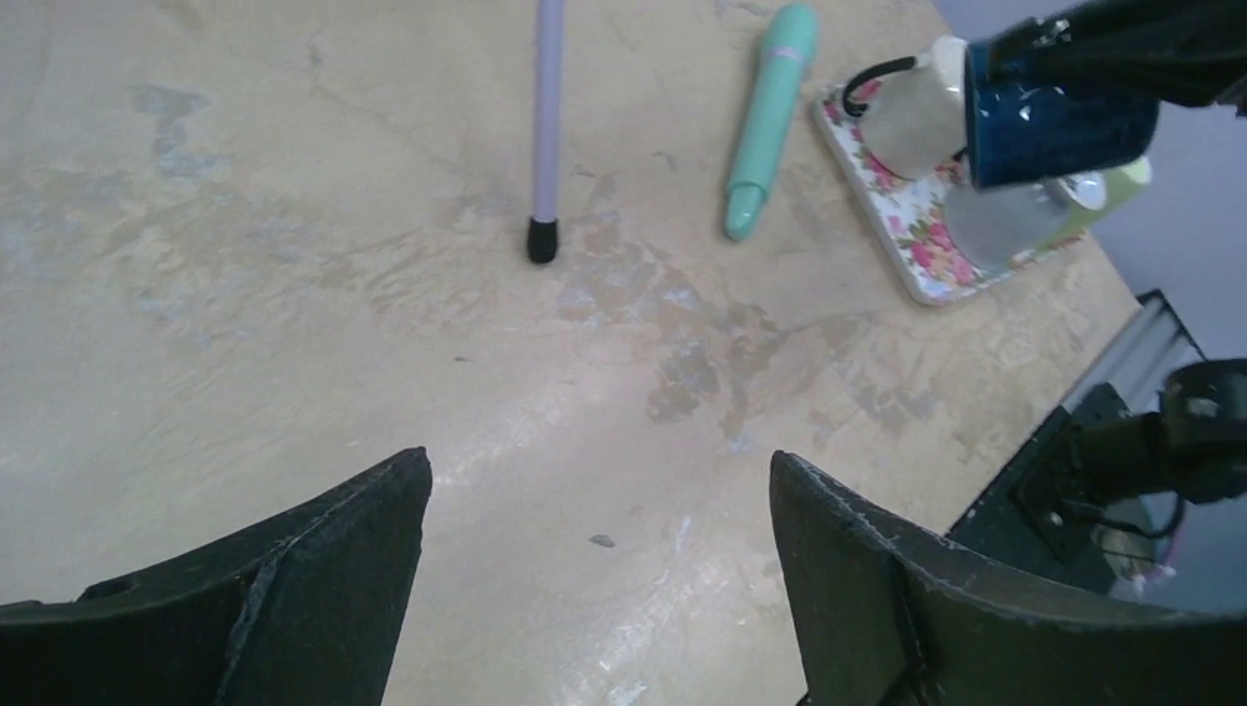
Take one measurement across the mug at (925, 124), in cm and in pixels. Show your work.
True size ≈ 9.3 cm
Opposite edges: (897, 59), (942, 161)
Size in the image = √((942 − 897)² + (161 − 59)²) = 111 px
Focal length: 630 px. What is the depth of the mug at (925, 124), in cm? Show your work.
Distance from the camera = focal length × true size ÷ size in the image = 630 × 9.3 ÷ 111 = 52.8 cm
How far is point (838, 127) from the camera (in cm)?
55.3
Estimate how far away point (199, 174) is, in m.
0.32
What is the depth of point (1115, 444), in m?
0.49
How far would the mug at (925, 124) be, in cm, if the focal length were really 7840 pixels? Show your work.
Distance from the camera = focal length × true size ÷ size in the image = 7840 × 9.3 ÷ 111 = 656.9 cm
